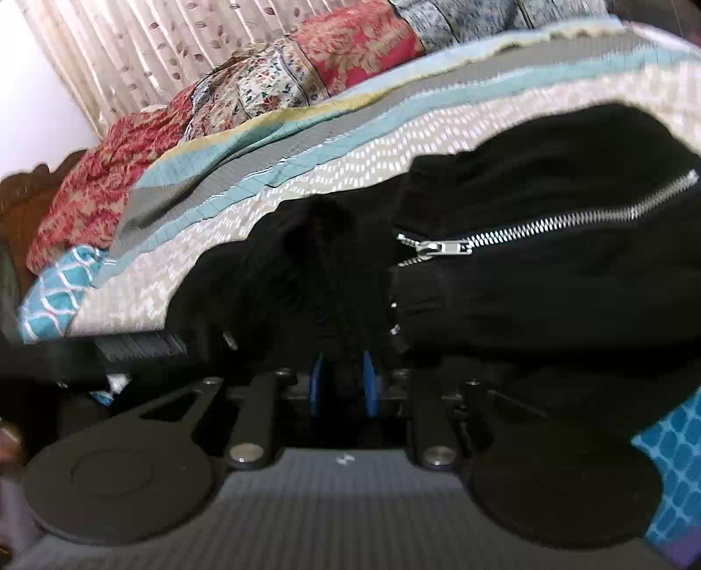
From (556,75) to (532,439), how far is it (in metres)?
0.423

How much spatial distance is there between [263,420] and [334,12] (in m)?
0.913

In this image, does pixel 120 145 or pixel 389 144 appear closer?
pixel 389 144

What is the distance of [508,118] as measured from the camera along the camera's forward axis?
9.98 inches

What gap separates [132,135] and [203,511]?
1258 mm

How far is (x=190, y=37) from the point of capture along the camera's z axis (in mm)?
904

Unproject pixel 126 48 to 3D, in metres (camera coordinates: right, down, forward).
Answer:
(-0.931, -1.004, 0.877)

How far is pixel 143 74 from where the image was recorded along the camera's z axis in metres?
0.984

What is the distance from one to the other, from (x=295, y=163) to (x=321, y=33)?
336 millimetres

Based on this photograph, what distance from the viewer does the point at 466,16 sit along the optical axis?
1.492ft

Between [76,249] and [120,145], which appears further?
[120,145]

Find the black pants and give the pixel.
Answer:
[547, 280]

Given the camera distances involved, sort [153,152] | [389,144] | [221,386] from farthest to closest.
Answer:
[153,152] → [389,144] → [221,386]

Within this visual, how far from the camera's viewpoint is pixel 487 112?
277 mm

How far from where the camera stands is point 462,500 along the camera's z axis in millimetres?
44

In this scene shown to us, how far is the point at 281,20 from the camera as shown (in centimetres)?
90.5

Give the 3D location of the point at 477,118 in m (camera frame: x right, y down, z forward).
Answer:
(0.131, -0.165, 0.277)

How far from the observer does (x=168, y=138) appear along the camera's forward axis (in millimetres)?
832
